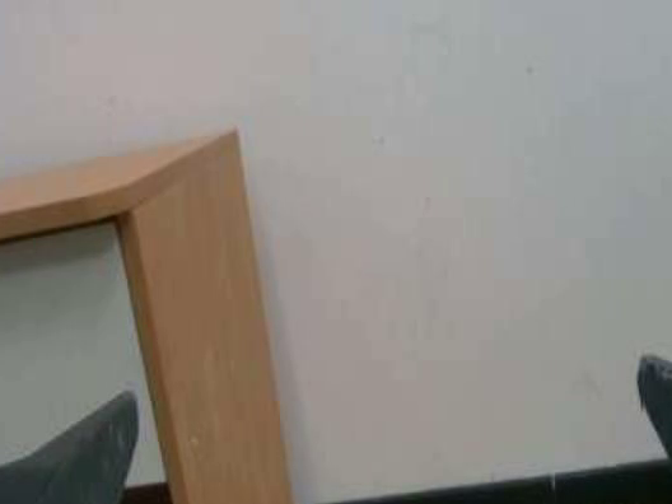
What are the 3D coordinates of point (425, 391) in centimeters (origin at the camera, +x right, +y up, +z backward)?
(12.0, -14.0, -82.0)

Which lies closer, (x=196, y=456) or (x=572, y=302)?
(x=196, y=456)

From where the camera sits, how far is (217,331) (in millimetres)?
571

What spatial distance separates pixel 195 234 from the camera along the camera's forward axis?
546mm

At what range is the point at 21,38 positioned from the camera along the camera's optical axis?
756 millimetres

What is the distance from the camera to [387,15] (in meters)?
0.737

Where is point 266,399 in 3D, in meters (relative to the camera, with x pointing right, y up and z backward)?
(-0.082, -0.133, -0.737)

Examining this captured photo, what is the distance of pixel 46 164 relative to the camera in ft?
2.558

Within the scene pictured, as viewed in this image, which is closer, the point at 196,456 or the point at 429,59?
the point at 196,456

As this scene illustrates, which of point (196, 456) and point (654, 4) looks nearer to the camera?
point (196, 456)

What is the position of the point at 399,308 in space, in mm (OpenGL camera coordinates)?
(82, -56, -799)

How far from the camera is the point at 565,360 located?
0.804 metres

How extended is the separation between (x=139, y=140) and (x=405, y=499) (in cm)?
49.9

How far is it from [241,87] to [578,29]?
394 mm

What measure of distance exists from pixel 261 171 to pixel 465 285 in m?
0.276

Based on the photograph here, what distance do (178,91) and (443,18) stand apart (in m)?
0.316

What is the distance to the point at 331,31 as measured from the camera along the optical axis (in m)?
0.743

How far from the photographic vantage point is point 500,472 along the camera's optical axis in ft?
2.759

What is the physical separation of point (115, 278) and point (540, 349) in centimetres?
56.6

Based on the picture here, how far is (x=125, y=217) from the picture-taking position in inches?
16.50

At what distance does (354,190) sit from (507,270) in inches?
8.13
